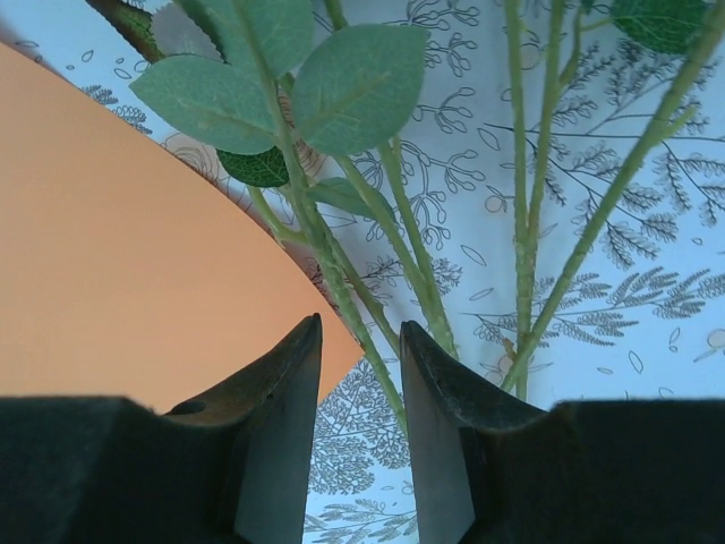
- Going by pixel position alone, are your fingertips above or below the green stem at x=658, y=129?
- Below.
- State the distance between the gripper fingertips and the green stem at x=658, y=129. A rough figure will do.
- Roughly 0.13 m.
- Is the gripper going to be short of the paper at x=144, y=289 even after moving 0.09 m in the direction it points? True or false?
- False.
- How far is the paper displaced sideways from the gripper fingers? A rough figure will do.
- 0.10 m to the left.
